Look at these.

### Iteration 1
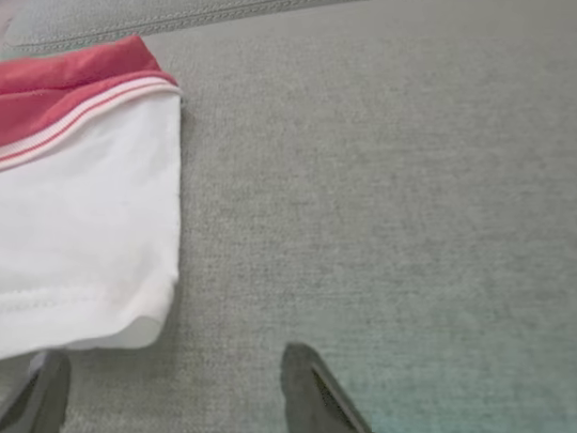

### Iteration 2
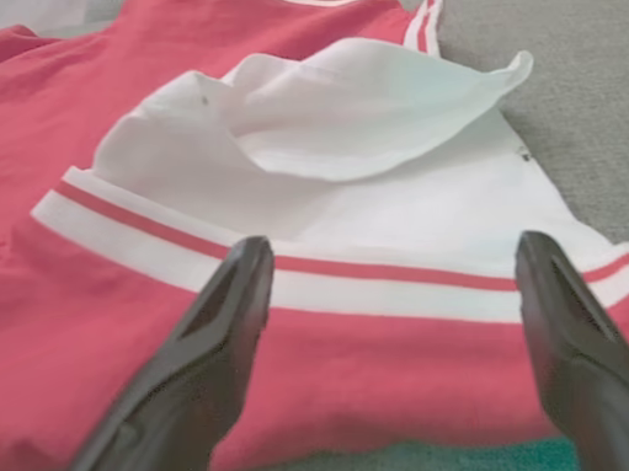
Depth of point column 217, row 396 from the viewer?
0.084 metres
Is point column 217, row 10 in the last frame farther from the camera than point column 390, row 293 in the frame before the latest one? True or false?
True
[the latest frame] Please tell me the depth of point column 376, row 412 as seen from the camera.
0.122 metres
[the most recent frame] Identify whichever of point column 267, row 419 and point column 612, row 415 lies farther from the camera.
Point column 267, row 419
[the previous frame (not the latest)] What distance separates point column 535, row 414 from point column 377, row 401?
0.029 metres
